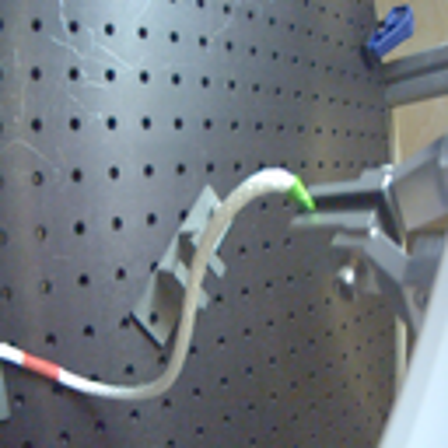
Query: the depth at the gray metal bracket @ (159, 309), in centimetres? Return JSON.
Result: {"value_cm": 23.9}
